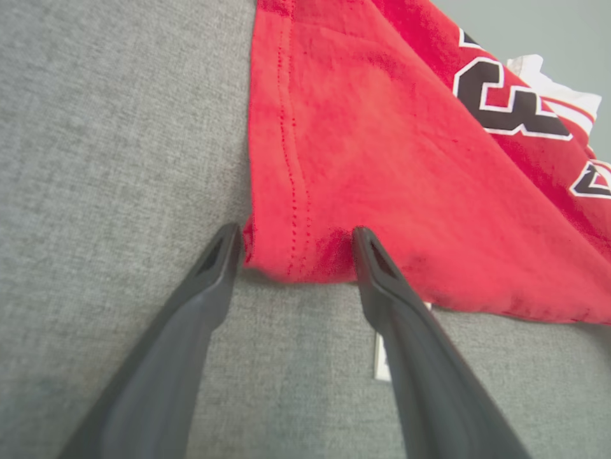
Please compare the spot at (88,238) and the spot at (479,167) and say which is nearer to the camera.
The spot at (88,238).

Quick one: depth of the spot at (496,261)? No need to be exact.
16 cm.

camera to the spot at (429,333) longer than camera to the spot at (484,258)? Answer yes or no.
No.

How far does the spot at (597,407) lie from the point of view of this shot? No need to be exact.
20 cm.

Estimate how far from the lens the spot at (38,60) is. No need to be exact.
8 cm.

What's the distance between the spot at (484,258) and the spot at (88,238)? No need to be exact.
16 cm.

I'd like to know the distance between the spot at (479,167) and the spot at (496,261). No need to be exact.
5 cm.

